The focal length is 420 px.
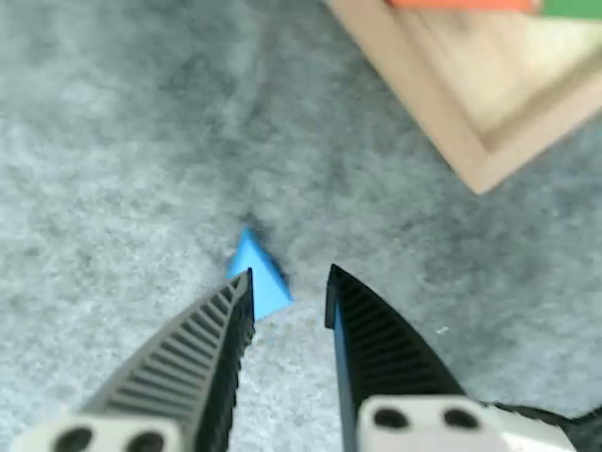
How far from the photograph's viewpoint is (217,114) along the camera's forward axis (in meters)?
0.124

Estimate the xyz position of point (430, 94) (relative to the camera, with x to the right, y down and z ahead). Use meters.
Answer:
(0.036, -0.037, 0.119)

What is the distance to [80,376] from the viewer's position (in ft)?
0.562

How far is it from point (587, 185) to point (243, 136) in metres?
0.117

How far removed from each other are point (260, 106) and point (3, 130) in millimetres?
74

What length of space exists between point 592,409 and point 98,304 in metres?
0.227

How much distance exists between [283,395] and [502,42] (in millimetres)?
155

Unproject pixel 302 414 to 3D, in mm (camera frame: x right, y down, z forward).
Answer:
(1, 85, 192)

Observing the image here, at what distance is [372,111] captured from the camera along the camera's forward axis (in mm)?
127

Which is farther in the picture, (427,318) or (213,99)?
(427,318)

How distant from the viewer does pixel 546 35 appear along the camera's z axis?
11.7cm

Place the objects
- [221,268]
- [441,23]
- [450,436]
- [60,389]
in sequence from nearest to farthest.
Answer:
[450,436]
[441,23]
[221,268]
[60,389]

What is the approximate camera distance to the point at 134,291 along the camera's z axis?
15.3 cm

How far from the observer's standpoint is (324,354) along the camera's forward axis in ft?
0.572

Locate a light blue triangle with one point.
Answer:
(259, 279)

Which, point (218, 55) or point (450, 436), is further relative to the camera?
point (218, 55)

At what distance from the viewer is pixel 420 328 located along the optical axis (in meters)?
0.171

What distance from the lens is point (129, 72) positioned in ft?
0.385
